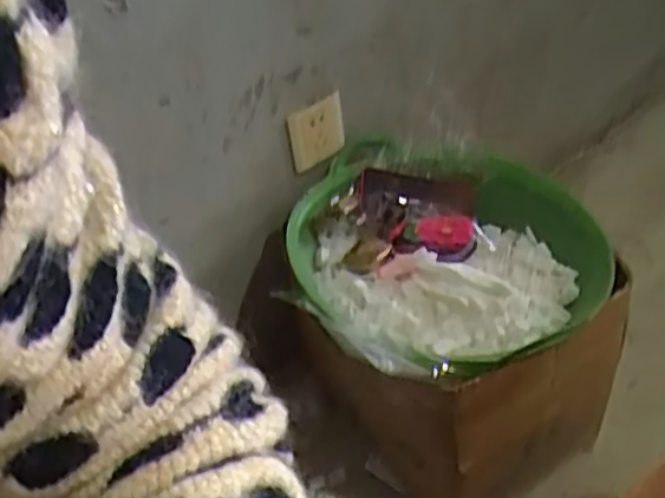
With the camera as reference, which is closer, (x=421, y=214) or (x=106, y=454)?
(x=106, y=454)

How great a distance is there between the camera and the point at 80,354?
0.241 meters

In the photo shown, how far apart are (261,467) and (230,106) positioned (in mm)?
670

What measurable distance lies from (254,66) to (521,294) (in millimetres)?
425

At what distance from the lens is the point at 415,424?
891 millimetres

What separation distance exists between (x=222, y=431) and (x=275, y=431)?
0.025m

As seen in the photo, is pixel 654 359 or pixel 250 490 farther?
pixel 654 359

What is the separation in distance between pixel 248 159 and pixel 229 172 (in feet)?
0.101

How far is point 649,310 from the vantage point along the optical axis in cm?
136.1

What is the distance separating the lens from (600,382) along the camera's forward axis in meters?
0.958

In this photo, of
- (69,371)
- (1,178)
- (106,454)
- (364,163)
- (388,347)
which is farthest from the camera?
(364,163)

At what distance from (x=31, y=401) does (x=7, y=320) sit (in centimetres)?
4.6

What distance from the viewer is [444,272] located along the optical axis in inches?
36.29

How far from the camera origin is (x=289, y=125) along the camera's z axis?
3.241 feet

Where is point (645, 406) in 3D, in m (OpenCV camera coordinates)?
(0.468, 0.236, 1.161)

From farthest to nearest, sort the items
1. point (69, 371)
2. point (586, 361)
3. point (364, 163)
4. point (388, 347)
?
point (364, 163) > point (586, 361) > point (388, 347) > point (69, 371)

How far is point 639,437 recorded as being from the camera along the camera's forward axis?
3.851ft

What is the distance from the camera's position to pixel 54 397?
24.1cm

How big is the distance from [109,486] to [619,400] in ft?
3.383

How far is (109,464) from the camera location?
26.8cm

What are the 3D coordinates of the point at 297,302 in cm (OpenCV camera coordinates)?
(-4.1, 6.2, 87.7)

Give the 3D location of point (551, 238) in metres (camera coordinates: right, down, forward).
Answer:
(0.303, -0.014, 1.071)

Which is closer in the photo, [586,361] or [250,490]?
[250,490]
